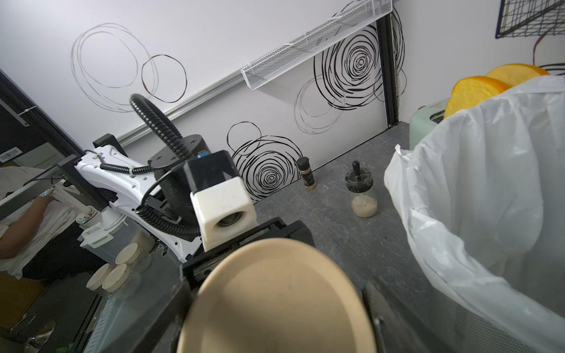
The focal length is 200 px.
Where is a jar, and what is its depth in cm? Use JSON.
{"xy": [357, 178], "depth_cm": 46.9}
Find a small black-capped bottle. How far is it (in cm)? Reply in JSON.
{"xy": [303, 162], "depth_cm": 63.3}
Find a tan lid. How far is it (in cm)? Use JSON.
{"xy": [114, 280], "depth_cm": 61.6}
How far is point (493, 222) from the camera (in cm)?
24.6
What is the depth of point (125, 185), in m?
0.332
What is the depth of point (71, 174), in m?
0.347
